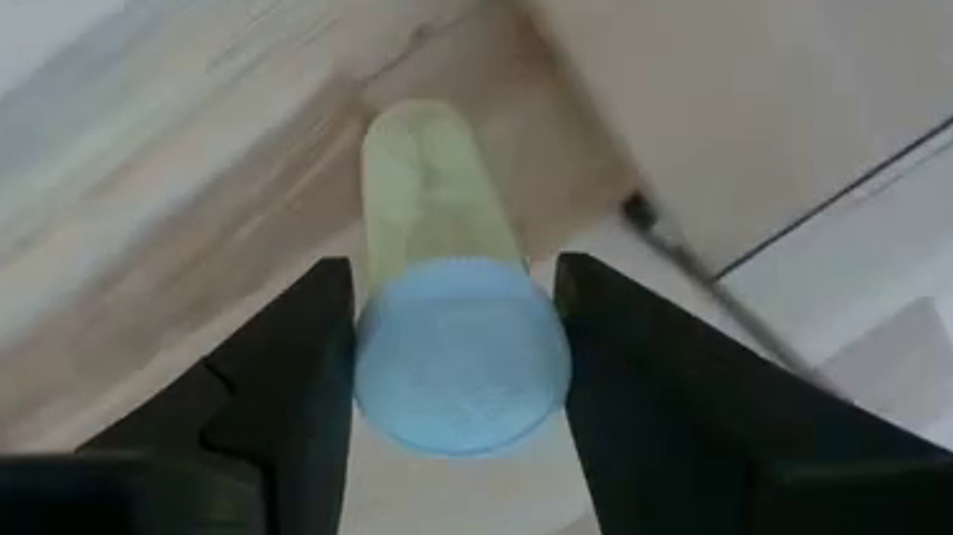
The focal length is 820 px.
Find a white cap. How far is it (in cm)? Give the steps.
Pixel: (460, 333)
Edge pixels: (358, 357), (569, 357)
Size in the image = 569 - 358 = 211 px
Actual size ≈ 2.4 cm
Depth = focal length · actual size / size in the image = 820 · 2.4 / 211 = 9.3 cm
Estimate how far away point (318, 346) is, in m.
0.079
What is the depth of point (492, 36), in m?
0.231
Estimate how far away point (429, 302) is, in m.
0.092
